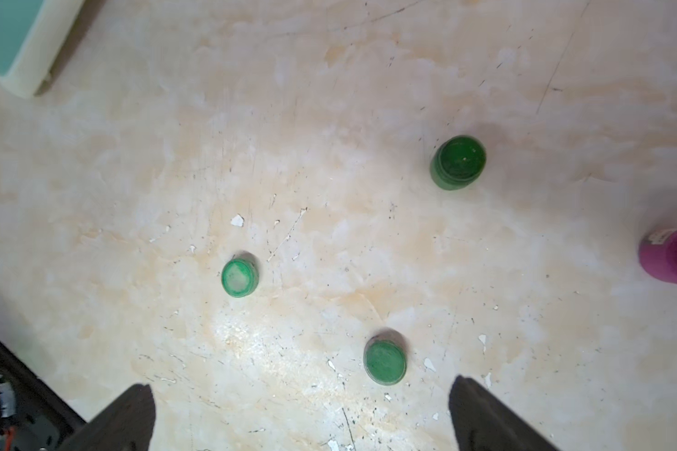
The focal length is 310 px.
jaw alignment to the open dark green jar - right: 10.8 cm, up: 2.8 cm
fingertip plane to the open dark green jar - 14.5 cm
